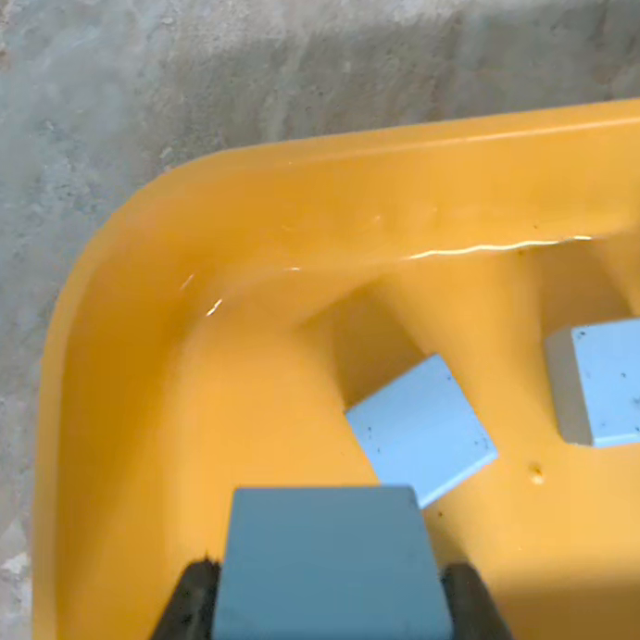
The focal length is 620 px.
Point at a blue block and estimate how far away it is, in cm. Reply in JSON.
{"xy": [330, 631], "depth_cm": 7.7}
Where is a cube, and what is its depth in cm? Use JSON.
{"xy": [626, 384], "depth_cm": 16.2}
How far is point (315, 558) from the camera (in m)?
0.090
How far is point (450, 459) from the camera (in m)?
0.162
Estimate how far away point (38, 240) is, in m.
0.222
